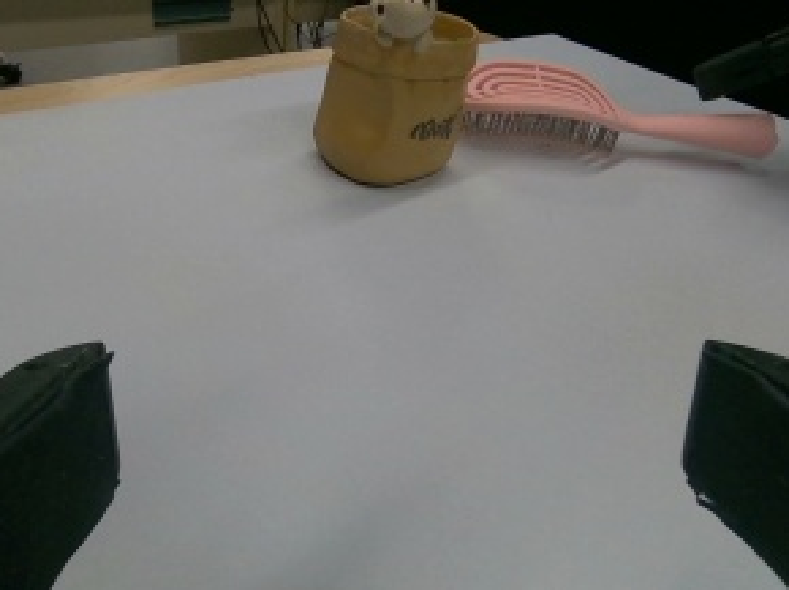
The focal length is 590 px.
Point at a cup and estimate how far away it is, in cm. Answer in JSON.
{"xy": [387, 123], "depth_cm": 30.7}
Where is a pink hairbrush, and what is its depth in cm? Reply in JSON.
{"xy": [531, 99], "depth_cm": 38.2}
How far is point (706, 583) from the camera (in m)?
0.170
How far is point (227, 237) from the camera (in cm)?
27.7
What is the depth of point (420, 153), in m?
0.325
